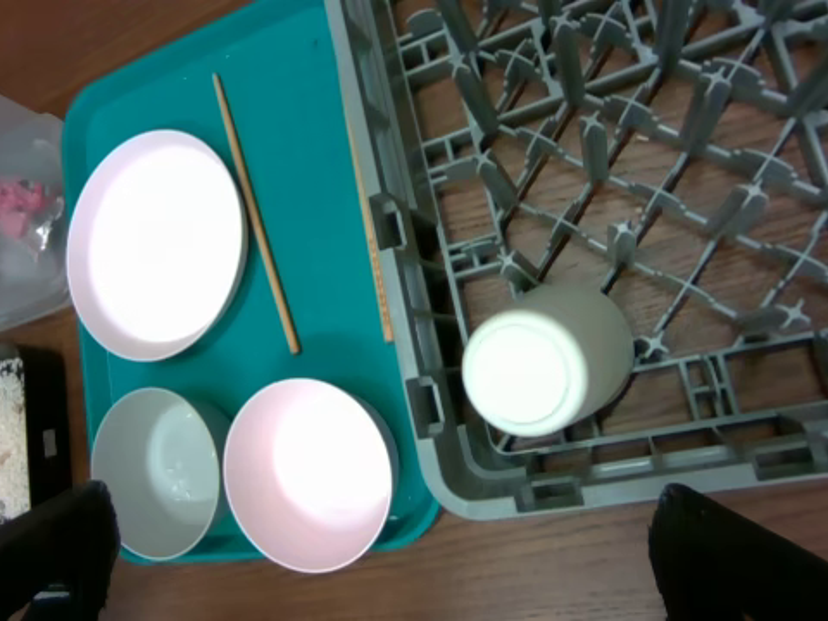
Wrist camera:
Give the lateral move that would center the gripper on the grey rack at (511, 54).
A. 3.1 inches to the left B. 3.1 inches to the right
B. 3.1 inches to the right
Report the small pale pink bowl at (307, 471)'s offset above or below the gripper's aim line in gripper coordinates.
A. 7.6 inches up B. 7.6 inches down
B. 7.6 inches down
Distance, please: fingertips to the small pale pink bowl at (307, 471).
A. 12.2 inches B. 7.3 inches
A. 12.2 inches
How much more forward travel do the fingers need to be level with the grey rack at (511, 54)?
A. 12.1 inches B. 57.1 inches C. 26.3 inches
A. 12.1 inches
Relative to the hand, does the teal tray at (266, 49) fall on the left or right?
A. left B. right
A. left
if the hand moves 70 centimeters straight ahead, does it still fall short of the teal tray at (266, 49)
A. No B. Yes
A. No
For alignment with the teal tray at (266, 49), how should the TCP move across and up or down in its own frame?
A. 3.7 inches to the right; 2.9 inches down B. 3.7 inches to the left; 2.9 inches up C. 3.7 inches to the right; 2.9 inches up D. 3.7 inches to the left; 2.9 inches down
B. 3.7 inches to the left; 2.9 inches up
